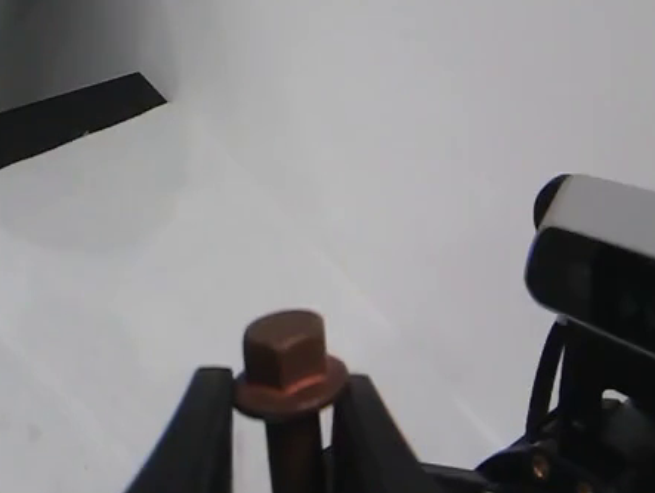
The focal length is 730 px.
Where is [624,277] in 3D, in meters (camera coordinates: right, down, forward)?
(0.066, 0.007, 0.171)

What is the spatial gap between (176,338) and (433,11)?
285 millimetres

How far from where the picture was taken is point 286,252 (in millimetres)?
592

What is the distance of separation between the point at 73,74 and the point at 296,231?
0.299 meters

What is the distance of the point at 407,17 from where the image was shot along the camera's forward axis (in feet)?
1.698

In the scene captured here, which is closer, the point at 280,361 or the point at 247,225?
the point at 280,361

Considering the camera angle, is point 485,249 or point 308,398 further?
point 485,249

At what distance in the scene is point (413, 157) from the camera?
544mm

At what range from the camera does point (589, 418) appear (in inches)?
7.72

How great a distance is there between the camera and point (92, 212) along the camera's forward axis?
519 mm

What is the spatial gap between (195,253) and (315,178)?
11.9 cm

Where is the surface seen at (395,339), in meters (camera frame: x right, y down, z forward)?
(0.053, 0.073, 0.588)

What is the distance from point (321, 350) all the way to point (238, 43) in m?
0.522

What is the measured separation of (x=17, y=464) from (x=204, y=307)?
0.560ft

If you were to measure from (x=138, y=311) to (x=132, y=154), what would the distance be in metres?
0.156

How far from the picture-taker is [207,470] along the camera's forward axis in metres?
0.090

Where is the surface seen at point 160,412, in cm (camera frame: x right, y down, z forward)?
(-10.1, 10.0, 44.3)

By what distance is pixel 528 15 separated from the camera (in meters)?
0.480

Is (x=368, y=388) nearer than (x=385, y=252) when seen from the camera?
Yes

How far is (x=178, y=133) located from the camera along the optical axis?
0.626 meters

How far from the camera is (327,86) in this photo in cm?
56.3
